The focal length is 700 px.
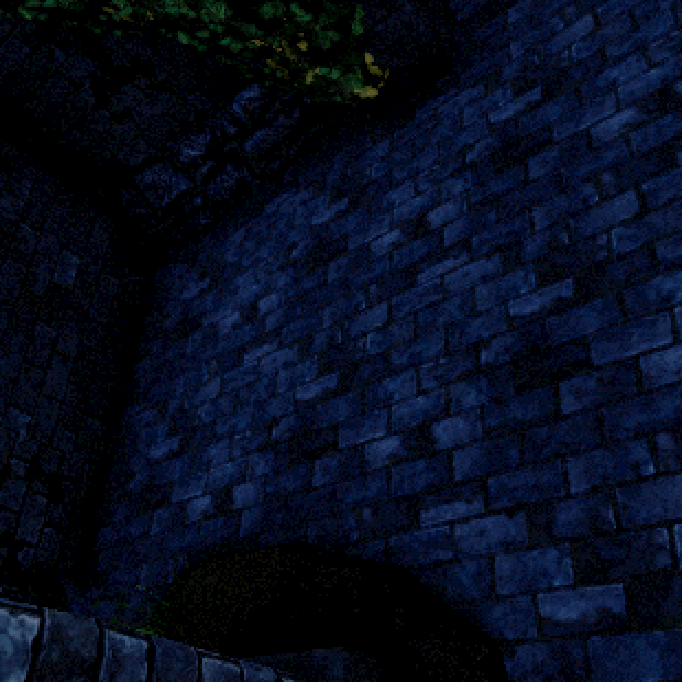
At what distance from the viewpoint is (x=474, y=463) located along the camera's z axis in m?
3.34

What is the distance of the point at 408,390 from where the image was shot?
3850mm

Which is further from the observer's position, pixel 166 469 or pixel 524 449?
pixel 166 469

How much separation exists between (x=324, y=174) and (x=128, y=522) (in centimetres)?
300

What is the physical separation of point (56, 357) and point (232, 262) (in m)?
1.58

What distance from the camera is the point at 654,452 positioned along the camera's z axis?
2.81 metres

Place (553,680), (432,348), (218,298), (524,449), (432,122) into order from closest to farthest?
(553,680) → (524,449) → (432,348) → (432,122) → (218,298)

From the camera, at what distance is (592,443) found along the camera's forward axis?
2996mm

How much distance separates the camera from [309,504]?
3922 mm

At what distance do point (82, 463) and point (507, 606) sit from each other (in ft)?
12.1

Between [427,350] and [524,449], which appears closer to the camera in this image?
[524,449]

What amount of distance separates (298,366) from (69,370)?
2135mm

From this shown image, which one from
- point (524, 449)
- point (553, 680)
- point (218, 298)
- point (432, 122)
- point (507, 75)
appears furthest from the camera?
point (218, 298)

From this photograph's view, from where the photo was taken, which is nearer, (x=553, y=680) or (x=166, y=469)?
(x=553, y=680)

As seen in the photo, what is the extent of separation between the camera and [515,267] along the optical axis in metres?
3.77

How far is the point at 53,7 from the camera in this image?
16.8 feet

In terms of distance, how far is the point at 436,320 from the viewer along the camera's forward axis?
397cm

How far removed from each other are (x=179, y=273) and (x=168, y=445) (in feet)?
6.09

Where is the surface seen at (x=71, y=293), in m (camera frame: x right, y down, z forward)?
(-2.25, -0.38, 5.87)

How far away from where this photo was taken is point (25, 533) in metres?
4.85

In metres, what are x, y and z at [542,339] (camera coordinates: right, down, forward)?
(0.98, 0.00, 3.43)

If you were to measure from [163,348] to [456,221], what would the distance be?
2.85 m

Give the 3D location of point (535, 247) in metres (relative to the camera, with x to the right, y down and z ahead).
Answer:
(1.02, -0.48, 3.75)
